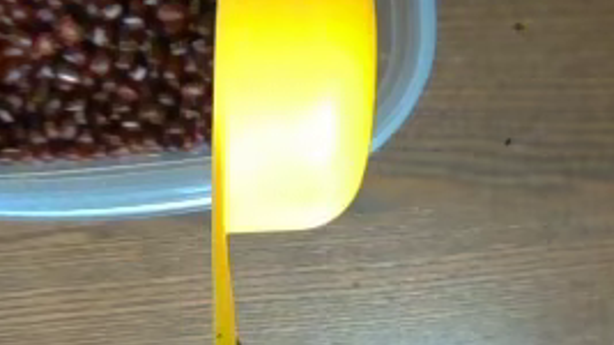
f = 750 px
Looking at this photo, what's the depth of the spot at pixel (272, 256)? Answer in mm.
272 millimeters
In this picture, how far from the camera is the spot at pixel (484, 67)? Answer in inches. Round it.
11 inches
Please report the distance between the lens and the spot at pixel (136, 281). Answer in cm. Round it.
26 centimeters
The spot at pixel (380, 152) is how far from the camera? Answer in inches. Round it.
11 inches
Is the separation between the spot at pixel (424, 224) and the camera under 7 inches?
Nope
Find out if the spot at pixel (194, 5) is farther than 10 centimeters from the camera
Yep
